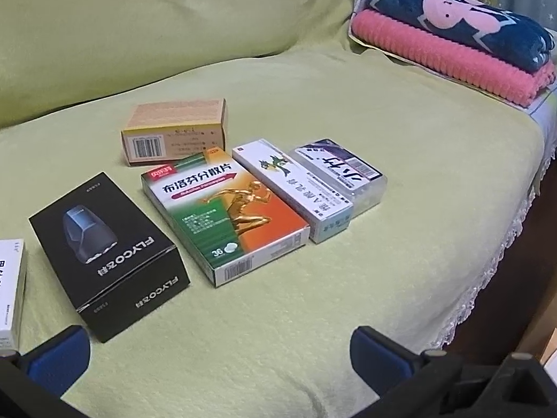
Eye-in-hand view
**Would taping a card over the right half of the image leave the tan box at [176, 131] mostly uncovered?**
yes

**From which side should air be blown at the tan box at [176, 131] to move it toward the photo's middle, right or left?**
left

**Say someone nudges the black FLYCO box at [109, 254] straight away from the middle of the picture. Would it slide right or left?**
left

